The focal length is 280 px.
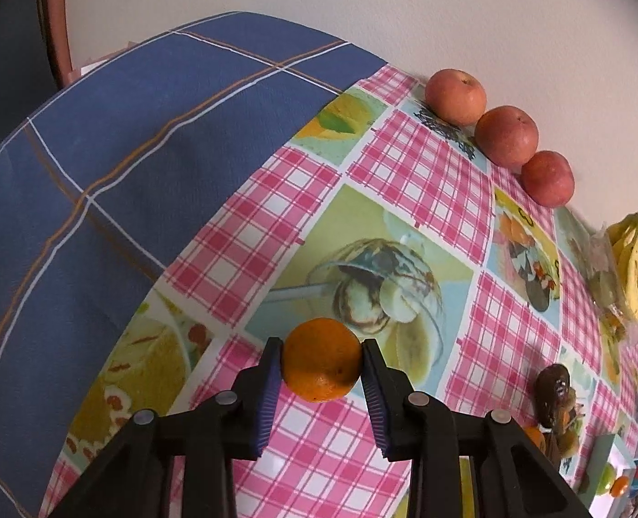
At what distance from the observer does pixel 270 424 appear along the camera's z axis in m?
0.076

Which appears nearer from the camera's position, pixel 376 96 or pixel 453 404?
pixel 453 404

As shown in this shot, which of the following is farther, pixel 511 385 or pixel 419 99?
pixel 419 99

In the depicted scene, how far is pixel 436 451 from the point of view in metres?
0.049

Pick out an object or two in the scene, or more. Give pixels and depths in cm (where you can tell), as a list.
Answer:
- pink checked cloth (410, 170): 20.5 cm
- white wall (359, 6)

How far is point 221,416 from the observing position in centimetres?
6.3

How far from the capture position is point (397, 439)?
0.059 meters

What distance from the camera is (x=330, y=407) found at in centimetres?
12.5

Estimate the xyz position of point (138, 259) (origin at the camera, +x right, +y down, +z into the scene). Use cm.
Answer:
(-9.8, -0.1, 13.0)

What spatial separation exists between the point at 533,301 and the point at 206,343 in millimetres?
251

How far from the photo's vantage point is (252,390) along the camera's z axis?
77mm

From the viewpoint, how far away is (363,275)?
160 millimetres

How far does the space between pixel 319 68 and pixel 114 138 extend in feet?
0.721

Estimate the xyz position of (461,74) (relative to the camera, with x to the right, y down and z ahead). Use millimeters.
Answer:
(162, -213, 237)

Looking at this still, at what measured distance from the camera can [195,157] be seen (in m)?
0.167

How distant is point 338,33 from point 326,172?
0.304 metres

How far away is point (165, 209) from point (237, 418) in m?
0.129

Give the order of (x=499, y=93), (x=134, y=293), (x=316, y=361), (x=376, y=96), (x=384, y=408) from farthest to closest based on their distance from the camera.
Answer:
(x=499, y=93), (x=376, y=96), (x=134, y=293), (x=316, y=361), (x=384, y=408)
